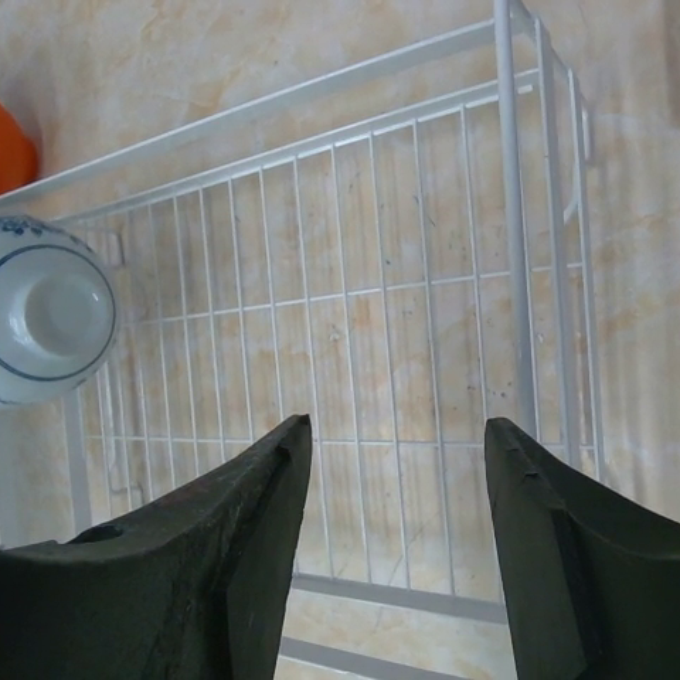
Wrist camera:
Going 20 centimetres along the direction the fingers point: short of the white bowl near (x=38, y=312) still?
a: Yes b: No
b

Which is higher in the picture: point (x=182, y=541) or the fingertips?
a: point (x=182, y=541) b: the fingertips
b

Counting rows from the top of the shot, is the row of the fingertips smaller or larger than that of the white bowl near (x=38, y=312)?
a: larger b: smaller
a

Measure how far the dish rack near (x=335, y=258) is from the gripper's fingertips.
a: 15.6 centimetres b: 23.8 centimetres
b

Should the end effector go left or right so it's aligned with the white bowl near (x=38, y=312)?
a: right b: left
b

